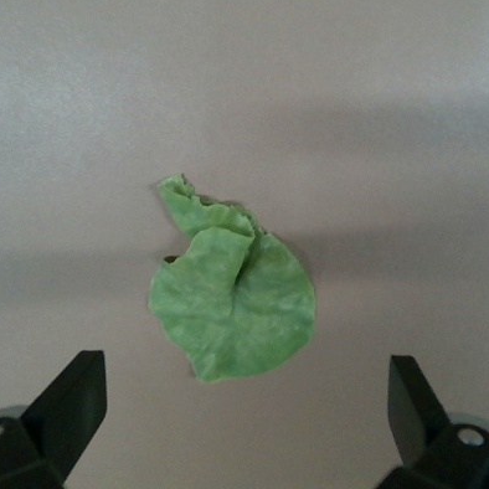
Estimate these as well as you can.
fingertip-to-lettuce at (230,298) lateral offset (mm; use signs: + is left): 22
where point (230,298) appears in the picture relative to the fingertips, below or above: above
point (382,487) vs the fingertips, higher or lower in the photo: lower
